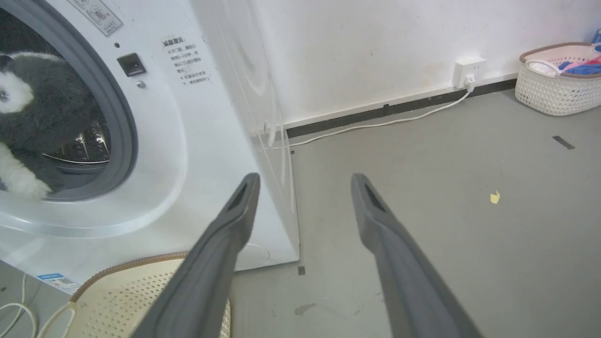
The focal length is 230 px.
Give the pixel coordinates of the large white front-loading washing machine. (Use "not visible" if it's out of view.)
197,118
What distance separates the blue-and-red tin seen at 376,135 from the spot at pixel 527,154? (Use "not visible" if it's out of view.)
not visible
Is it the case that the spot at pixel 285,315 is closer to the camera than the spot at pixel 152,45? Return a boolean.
false
